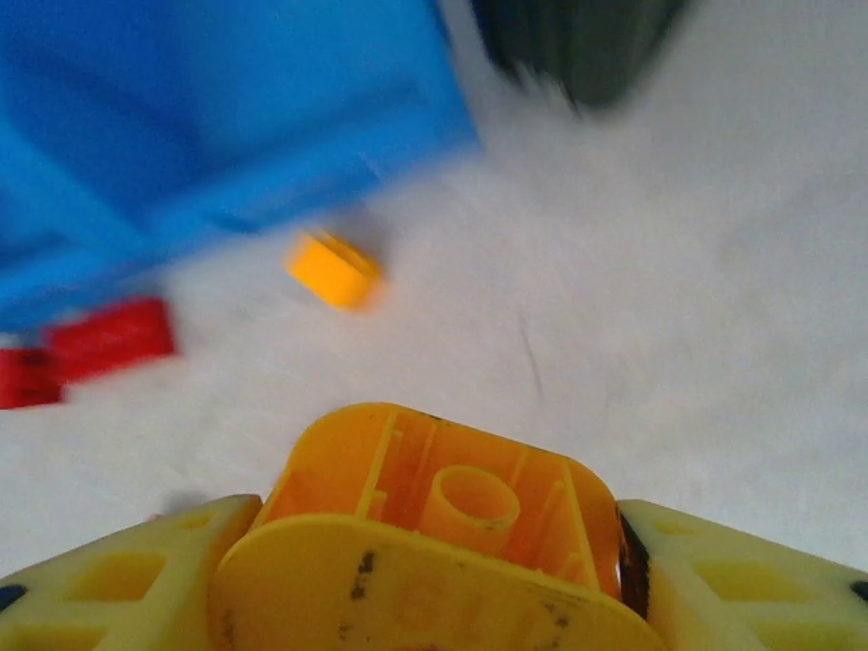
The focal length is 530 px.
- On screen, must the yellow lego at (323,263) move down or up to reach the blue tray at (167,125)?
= up
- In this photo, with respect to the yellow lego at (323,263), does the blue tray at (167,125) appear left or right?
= left
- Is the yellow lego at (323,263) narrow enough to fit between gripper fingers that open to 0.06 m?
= Yes.
